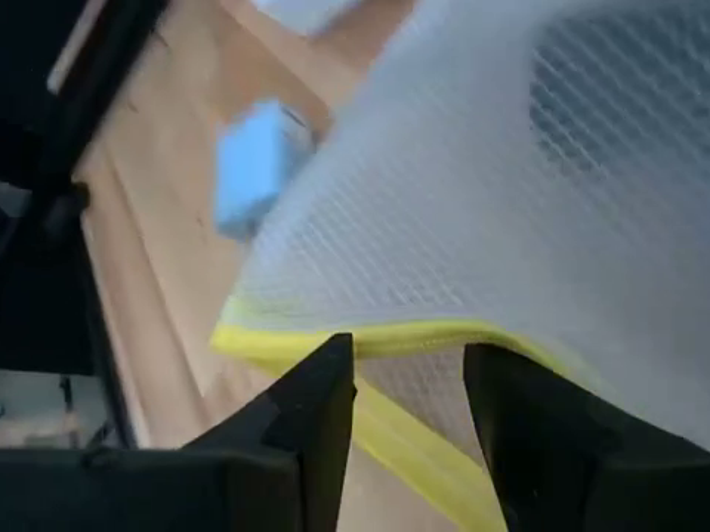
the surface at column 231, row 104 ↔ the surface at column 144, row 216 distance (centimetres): 9.2
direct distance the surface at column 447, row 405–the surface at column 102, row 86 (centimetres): 37.0
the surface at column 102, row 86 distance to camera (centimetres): 37.4
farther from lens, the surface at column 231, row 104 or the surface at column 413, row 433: surface at column 231, row 104
